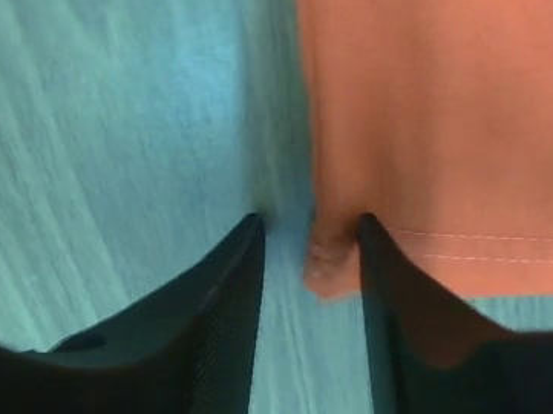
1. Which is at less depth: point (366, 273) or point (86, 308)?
point (366, 273)
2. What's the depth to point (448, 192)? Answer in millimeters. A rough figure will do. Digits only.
144
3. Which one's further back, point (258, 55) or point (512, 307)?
point (512, 307)
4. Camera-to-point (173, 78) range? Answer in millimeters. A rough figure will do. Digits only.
135
